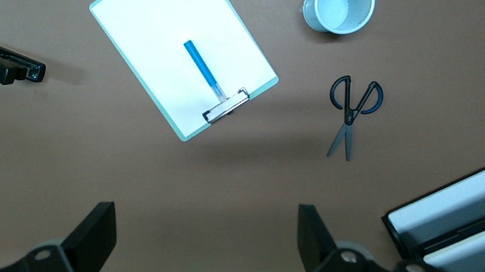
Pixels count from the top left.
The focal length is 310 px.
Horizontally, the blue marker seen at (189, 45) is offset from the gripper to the left.
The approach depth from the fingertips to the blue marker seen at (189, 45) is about 41.2 cm.
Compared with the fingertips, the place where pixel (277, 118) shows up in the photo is higher.
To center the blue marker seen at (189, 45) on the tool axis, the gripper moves 5.7 cm to the left and 11.0 cm up.
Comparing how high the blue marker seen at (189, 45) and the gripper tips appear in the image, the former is higher.
